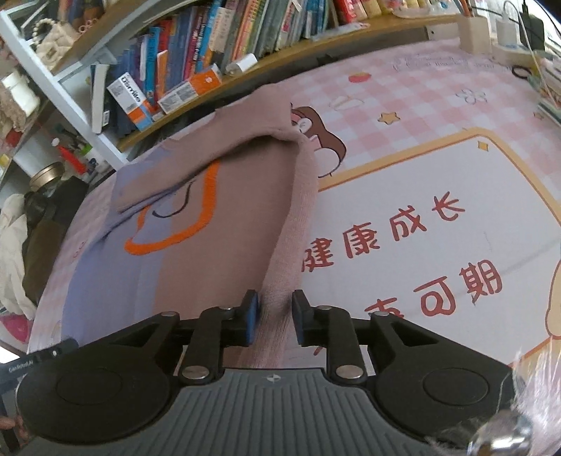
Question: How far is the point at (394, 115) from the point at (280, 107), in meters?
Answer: 0.151 m

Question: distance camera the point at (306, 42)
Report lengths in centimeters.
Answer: 43.4 cm

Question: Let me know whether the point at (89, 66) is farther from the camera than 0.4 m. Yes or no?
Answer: yes

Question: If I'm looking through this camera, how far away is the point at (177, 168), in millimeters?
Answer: 353 mm

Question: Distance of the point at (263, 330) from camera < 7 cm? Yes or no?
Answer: no

